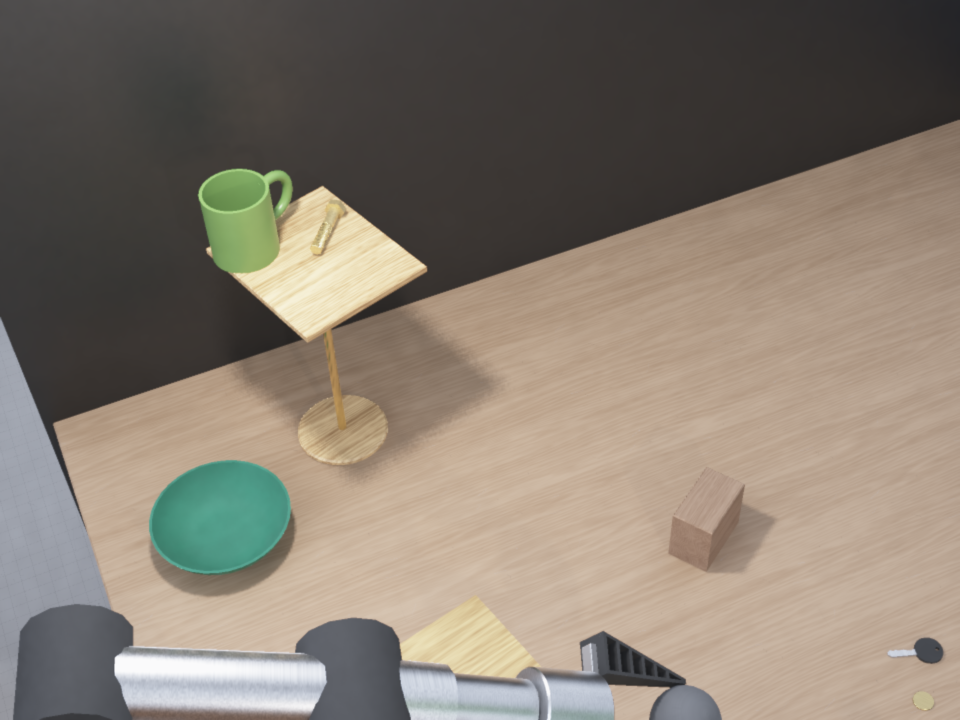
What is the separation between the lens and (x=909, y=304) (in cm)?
165.5

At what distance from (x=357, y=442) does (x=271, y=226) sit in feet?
1.00

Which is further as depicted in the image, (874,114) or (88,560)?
(88,560)

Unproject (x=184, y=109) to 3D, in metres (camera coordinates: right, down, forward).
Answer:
(-0.298, -0.252, 1.364)

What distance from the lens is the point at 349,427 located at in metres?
1.53

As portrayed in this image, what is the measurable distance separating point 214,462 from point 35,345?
0.775 ft

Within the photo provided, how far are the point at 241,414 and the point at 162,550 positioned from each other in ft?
0.73

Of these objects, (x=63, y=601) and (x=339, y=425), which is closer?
(x=339, y=425)

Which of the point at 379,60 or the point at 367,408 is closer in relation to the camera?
the point at 379,60

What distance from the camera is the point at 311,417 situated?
154.8 centimetres

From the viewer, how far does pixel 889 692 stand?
1291mm

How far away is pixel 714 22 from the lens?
1.59 metres

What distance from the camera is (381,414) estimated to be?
154.7cm

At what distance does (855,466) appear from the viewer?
148.3 centimetres

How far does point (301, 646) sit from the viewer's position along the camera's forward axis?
975mm

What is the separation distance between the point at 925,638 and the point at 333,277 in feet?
2.23

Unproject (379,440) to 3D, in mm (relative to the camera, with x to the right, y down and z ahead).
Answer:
(-113, 90, 1520)
